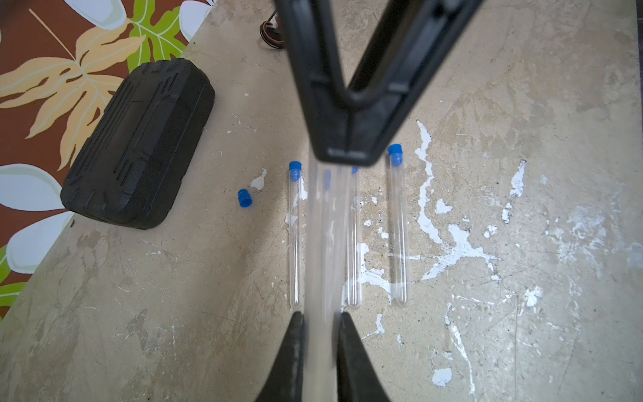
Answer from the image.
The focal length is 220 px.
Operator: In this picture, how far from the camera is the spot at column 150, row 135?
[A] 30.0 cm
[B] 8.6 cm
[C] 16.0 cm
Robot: A
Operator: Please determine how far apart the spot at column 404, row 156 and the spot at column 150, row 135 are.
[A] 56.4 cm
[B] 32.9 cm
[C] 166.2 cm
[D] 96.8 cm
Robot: B
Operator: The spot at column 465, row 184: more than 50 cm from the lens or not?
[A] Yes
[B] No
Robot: B
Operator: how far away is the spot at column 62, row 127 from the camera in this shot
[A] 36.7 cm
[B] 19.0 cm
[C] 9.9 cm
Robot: A
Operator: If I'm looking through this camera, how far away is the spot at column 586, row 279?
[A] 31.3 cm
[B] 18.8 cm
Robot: B
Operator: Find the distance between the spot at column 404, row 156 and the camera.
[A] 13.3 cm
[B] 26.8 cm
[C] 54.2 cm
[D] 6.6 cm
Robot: B
